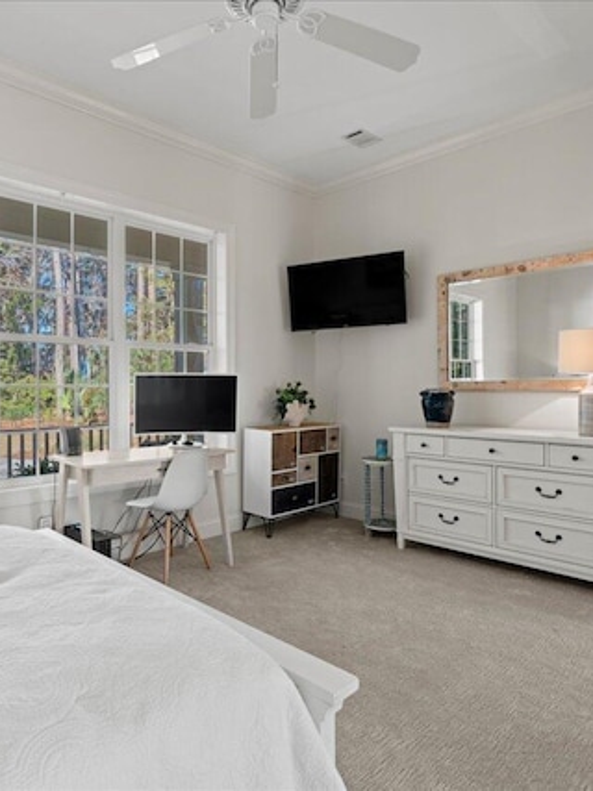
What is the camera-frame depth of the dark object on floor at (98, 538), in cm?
350.5
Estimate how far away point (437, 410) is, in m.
4.047
